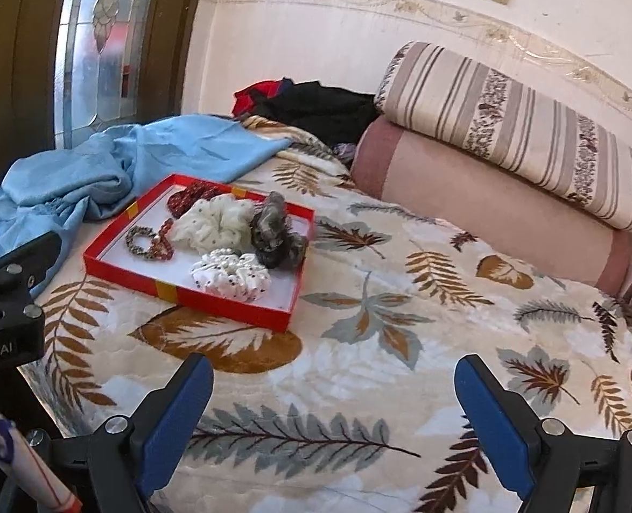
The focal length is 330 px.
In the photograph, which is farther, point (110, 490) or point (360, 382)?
point (360, 382)

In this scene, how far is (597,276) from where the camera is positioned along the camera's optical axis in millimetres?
616

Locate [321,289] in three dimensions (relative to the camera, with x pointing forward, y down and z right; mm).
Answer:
(435, 44, 7)

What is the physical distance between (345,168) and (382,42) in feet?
1.584

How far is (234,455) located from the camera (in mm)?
228

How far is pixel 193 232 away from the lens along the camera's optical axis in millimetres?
405

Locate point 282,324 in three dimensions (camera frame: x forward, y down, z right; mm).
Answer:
(345, 72, -36)

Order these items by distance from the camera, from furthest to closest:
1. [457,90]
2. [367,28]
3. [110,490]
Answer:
[367,28] → [457,90] → [110,490]

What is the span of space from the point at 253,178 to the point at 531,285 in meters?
0.625

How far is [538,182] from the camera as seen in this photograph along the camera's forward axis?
0.613 m

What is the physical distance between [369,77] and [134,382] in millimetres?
1054

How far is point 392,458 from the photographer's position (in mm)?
246

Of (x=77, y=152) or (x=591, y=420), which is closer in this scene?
(x=591, y=420)

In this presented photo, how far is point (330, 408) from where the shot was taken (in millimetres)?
282

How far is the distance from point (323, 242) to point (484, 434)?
0.458m

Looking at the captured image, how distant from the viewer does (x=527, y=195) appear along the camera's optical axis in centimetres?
65.8

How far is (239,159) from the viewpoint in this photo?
70.3cm

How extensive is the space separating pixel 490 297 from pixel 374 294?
22.2 centimetres

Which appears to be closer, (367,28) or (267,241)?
(267,241)

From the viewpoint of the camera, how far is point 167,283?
328 mm

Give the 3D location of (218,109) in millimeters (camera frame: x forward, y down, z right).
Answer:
(1275, -629, -421)

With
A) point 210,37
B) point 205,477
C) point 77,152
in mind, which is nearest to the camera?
point 205,477

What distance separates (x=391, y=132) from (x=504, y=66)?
18.11 inches
